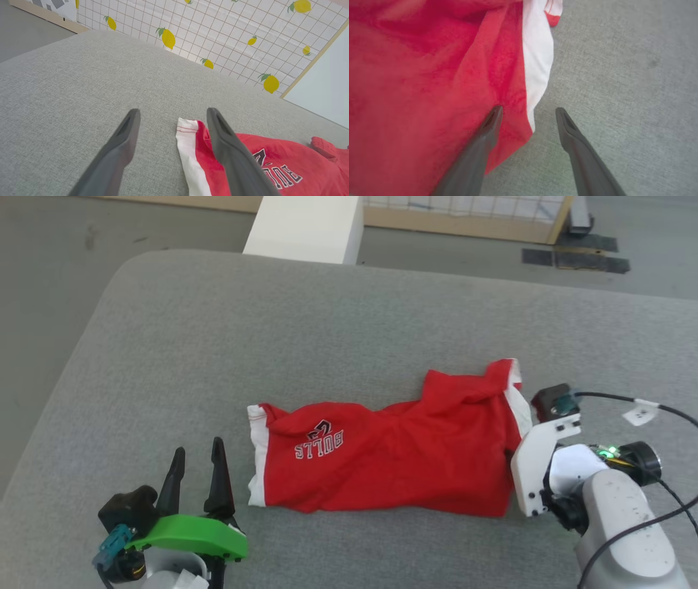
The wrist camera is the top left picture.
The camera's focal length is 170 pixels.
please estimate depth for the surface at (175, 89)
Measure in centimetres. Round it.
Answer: The surface at (175, 89) sits about 30 centimetres away.
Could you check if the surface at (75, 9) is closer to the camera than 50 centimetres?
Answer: No.
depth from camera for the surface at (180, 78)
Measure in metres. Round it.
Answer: Estimated at 0.33 metres.
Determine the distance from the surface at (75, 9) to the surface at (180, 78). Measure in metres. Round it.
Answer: Somewhere around 0.99 metres.
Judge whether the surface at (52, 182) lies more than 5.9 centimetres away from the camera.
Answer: Yes.
